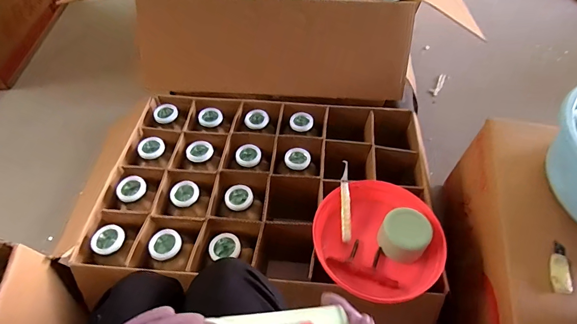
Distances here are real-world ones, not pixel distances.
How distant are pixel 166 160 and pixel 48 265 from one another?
0.965 feet

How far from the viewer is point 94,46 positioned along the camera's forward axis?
1.26 metres

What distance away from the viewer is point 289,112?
0.86 meters

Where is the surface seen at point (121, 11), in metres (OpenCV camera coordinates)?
(-0.646, -0.579, 1.292)

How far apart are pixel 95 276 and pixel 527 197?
79.8 cm

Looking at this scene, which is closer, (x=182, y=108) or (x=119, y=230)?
(x=119, y=230)

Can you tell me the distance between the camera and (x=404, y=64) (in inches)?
32.66

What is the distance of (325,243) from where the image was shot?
620 millimetres

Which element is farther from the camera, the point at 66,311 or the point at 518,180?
the point at 518,180

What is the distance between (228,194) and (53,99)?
0.87 meters

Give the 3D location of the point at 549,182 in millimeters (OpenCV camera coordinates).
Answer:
(483, 37, 619)

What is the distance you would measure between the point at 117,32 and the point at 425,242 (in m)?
1.32

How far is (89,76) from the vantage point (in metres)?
1.25

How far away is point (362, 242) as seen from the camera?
24.85 inches

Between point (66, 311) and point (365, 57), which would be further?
point (365, 57)

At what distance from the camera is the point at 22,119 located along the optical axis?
1068mm

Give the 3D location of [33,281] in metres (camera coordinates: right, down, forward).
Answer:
(-0.415, 0.194, 0.545)

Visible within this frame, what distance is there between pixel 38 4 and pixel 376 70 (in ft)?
4.15

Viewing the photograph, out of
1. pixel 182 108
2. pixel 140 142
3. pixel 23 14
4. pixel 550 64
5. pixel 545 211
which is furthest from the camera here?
pixel 550 64

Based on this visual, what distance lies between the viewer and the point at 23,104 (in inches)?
43.21

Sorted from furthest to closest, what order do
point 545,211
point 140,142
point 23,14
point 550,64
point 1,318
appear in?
point 550,64 → point 23,14 → point 140,142 → point 545,211 → point 1,318

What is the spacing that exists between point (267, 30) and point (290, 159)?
1.173 feet

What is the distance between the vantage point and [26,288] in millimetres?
528
